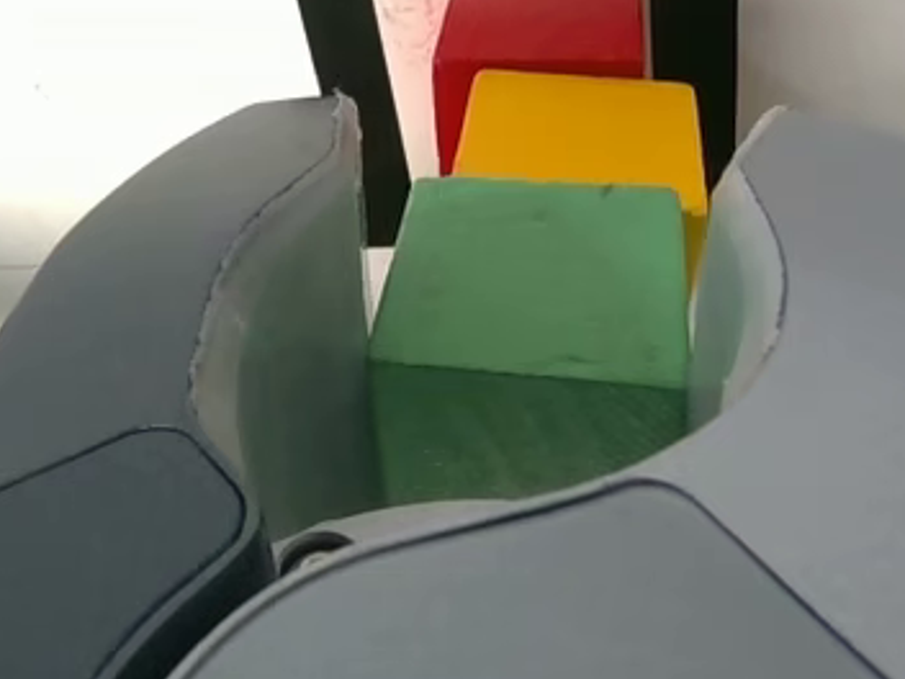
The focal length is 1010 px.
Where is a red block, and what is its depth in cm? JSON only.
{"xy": [512, 19], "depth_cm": 20.1}
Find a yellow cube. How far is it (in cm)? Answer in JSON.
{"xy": [536, 127], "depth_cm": 17.3}
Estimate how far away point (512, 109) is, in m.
0.178
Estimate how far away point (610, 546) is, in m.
0.059
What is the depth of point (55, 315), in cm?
8.7
